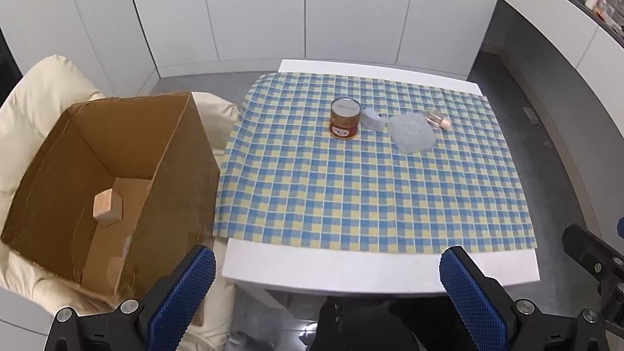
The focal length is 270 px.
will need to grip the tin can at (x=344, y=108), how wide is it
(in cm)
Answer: 5.0 centimetres wide.
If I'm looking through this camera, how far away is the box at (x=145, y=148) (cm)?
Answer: It's roughly 40.7 centimetres from the lens.
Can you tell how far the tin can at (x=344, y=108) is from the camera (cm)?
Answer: 47.7 centimetres or so.
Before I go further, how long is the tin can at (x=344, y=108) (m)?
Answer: About 0.077 metres.
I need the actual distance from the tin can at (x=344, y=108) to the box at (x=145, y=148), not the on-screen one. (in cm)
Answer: About 36.9 centimetres.
